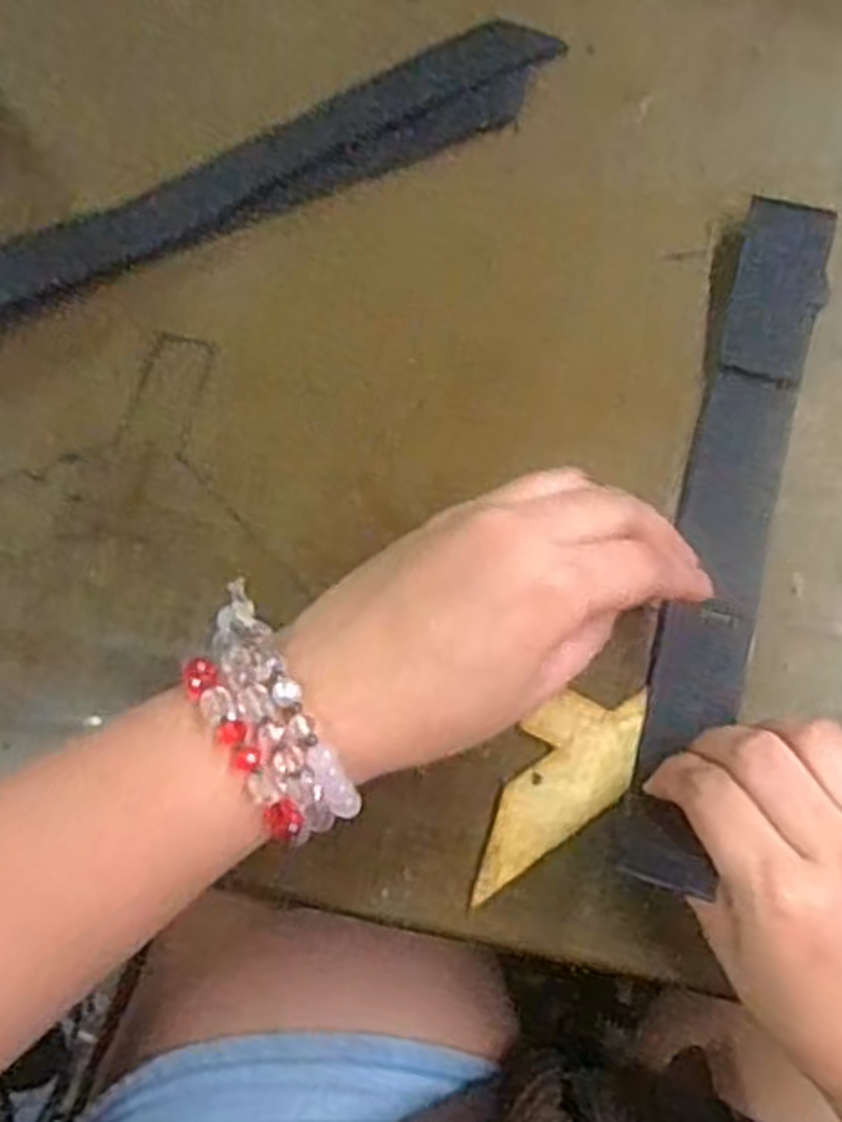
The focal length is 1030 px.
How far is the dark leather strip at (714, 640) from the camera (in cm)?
36.7
